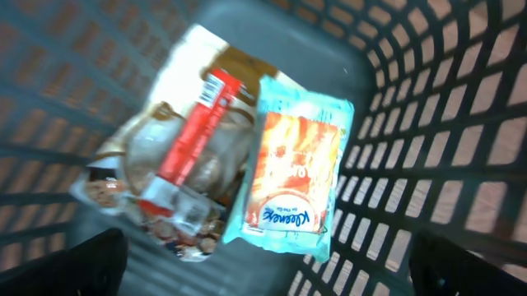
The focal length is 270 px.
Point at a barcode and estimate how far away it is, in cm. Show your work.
Pixel: (212, 86)
Edges: (204, 103), (217, 78)
Size in the image = √((217 − 204)² + (103 − 78)²) = 28 px
Actual size ≈ 3.0 cm
Distance from the camera = focal length × actual size / size in the image = 270 × 3.0 / 28 = 28.9 cm
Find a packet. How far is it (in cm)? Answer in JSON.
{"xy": [281, 218], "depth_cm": 17.2}
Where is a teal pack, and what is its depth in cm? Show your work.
Pixel: (288, 101)
Edges: (275, 251), (306, 90)
Size in the image = √((306 − 275)² + (251 − 90)²) = 164 px
Actual size ≈ 12.5 cm
Distance from the camera = focal length × actual size / size in the image = 270 × 12.5 / 164 = 20.6 cm
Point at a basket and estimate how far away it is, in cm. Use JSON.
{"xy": [422, 57], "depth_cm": 24.4}
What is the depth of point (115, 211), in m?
0.258
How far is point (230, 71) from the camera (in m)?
0.288
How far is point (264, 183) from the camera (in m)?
0.172
